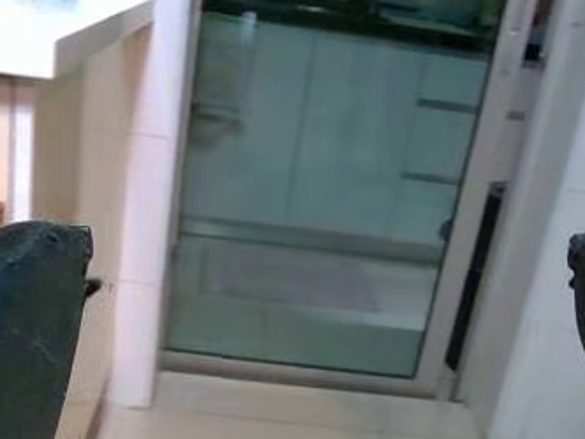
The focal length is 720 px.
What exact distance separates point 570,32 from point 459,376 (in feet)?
2.281

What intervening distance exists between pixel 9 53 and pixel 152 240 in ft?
1.968

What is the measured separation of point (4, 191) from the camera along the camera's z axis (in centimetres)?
64.4

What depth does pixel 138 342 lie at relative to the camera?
4.033ft

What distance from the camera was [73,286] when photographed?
0.095 m

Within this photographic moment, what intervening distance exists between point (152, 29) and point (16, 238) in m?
1.019

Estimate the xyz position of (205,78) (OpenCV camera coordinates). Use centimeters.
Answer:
(-15.6, -25.1, 124.3)

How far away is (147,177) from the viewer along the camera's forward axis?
1.123 m

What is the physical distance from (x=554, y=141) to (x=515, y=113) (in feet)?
0.321

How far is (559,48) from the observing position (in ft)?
3.907

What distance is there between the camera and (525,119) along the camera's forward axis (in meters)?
1.258

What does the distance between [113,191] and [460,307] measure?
28.74 inches

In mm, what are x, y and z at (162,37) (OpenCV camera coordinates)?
(-196, -275, 1051)

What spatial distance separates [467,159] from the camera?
1.295 metres

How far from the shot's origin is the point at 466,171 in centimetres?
130.0

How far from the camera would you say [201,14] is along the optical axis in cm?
119.1

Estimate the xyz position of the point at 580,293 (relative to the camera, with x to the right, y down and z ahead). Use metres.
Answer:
(0.041, 0.010, 0.102)

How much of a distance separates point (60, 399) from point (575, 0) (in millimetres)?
1239
